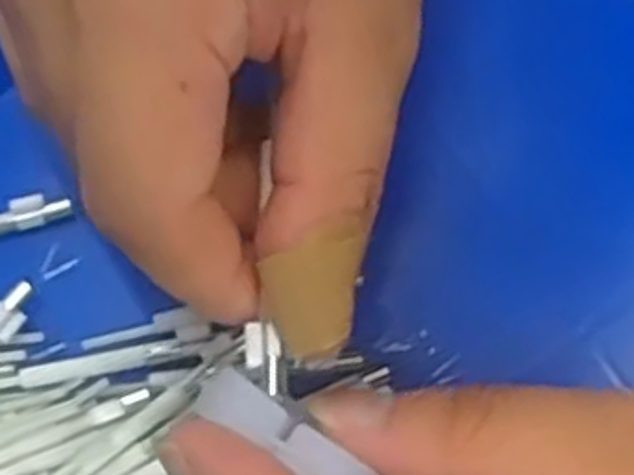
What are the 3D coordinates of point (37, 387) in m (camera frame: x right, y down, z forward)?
(-0.067, 0.036, 0.266)

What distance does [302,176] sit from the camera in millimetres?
196

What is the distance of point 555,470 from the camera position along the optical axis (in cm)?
18.6

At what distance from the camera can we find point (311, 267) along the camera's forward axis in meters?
0.193

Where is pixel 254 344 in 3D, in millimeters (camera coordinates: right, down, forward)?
(-12, 20, 202)

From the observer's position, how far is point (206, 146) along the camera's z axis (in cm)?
18.2

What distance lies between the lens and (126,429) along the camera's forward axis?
261 millimetres

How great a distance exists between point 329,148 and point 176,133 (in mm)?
31

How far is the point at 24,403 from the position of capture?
265 millimetres

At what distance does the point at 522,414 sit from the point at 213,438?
0.054 meters

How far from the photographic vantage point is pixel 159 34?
174 millimetres

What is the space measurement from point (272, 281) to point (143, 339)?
87 millimetres

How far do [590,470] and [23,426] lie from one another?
140 mm

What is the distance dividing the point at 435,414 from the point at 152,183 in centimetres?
6.4

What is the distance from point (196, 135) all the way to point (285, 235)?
1.00 inches

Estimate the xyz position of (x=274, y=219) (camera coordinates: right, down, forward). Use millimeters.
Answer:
(-8, -3, 197)

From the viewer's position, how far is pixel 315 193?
19.5 cm

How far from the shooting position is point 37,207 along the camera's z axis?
0.278 meters
